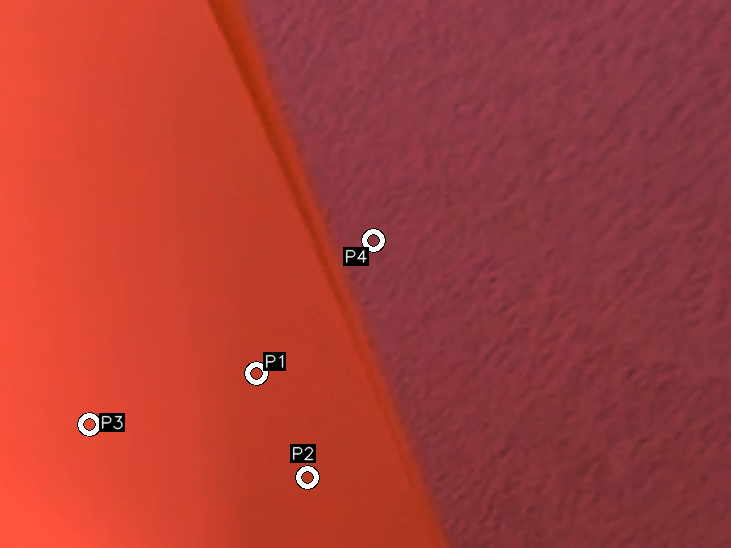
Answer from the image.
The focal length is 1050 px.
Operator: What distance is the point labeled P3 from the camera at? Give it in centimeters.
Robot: 10.0
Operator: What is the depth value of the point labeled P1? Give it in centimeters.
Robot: 8.5
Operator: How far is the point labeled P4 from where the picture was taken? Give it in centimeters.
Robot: 7.5
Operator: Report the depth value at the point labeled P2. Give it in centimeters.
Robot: 8.6
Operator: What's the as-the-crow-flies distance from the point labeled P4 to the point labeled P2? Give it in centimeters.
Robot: 2.3
